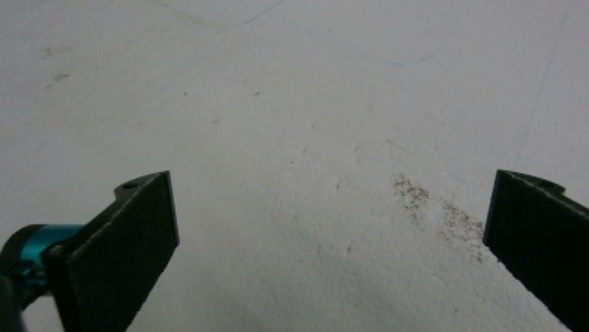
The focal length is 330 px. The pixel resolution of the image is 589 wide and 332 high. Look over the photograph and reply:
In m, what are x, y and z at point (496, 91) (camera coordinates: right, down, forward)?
(0.132, -0.048, 0.212)

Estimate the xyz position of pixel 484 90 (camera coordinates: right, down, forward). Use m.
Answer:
(0.124, -0.049, 0.212)

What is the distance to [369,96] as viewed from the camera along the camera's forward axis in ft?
0.673

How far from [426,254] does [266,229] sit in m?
0.073

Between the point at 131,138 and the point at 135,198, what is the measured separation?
0.122 meters

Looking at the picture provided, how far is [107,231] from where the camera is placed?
6.3 cm

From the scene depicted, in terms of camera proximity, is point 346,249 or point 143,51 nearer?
point 346,249

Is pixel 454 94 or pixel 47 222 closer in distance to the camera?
pixel 47 222

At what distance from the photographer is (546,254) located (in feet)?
0.249

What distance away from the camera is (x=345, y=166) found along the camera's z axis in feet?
0.566

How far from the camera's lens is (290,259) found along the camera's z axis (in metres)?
0.142

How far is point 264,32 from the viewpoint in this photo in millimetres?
244

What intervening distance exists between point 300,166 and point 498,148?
113 mm

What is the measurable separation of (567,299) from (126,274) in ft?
0.315

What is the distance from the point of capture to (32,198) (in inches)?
6.17

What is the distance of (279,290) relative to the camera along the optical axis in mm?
134

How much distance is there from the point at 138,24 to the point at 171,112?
0.103 m

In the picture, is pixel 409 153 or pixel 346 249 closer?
pixel 346 249

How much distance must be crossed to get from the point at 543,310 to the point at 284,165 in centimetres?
12.9

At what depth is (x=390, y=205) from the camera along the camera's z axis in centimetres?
15.9

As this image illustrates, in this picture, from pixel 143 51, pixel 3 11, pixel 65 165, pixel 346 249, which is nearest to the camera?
pixel 346 249

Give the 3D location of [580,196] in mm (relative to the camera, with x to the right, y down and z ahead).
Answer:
(146, 16, 165)

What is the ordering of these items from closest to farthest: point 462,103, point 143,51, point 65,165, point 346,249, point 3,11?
1. point 346,249
2. point 65,165
3. point 462,103
4. point 143,51
5. point 3,11
